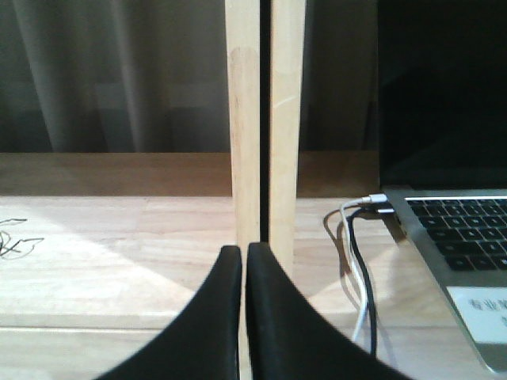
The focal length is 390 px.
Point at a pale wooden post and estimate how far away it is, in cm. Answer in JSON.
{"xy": [291, 47], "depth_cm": 21.7}
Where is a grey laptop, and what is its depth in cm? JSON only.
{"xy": [442, 47], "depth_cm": 43.2}
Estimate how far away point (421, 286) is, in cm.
33.0
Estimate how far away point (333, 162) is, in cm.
53.9
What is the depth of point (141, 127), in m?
0.646
